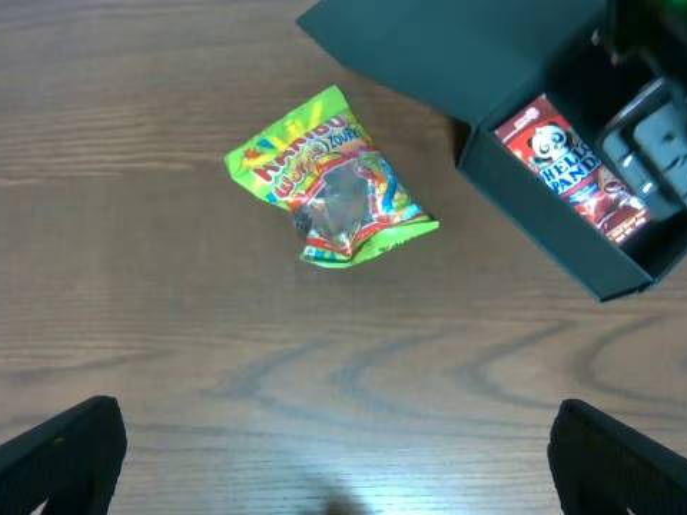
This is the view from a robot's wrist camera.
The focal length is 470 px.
**Question:** Could you check which is nearer to the camera, point (684, 329) or point (172, 113)?
**Answer:** point (684, 329)

**Question:** Could you check which is nearer to the camera, point (627, 83) or point (657, 55)?
**Answer:** point (657, 55)

**Question:** Could you check which is nearer to the camera, point (96, 432) or point (570, 25)?
**Answer:** point (96, 432)

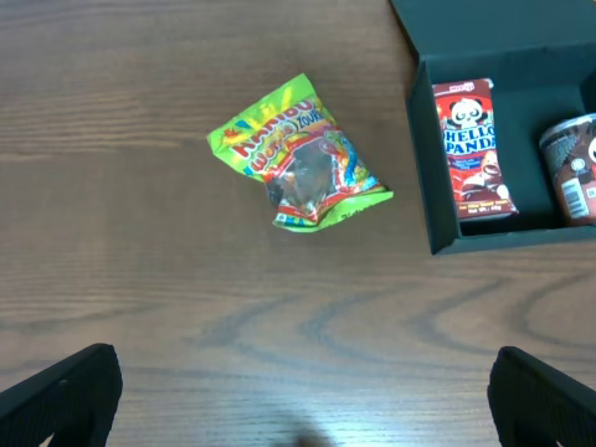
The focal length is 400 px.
**Question:** Could you check which is nearer to the camera, point (71, 71) or point (364, 304)?
**Answer:** point (364, 304)

**Question:** Could you check which is nearer to the camera, point (308, 22) or point (422, 80)?
**Answer:** point (422, 80)

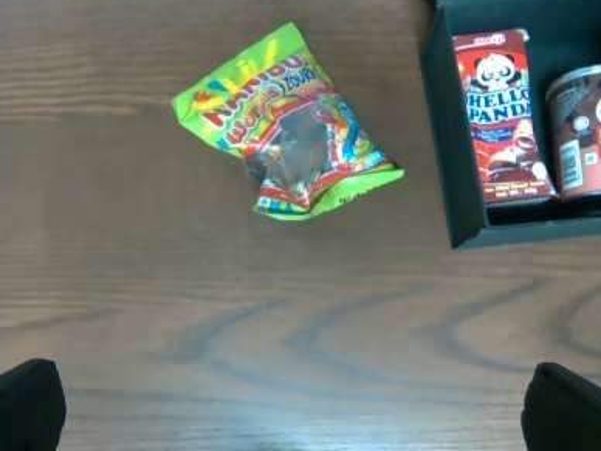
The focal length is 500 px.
**Question:** Could you check which is nearer to the camera, point (460, 231) or point (158, 79)?
**Answer:** point (460, 231)

**Question:** Could you check which is nearer to the camera, point (528, 196) or point (96, 199)?
**Answer:** point (528, 196)

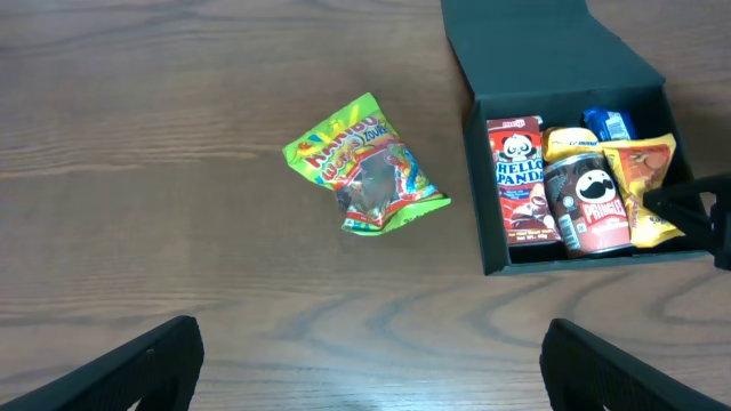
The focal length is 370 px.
**Question:** Could you check which is nearer to the camera, point (151, 142) or point (661, 341)?
**Answer:** point (661, 341)

**Question:** Could you check which is nearer to the camera, point (644, 339) or point (203, 87)?
**Answer:** point (644, 339)

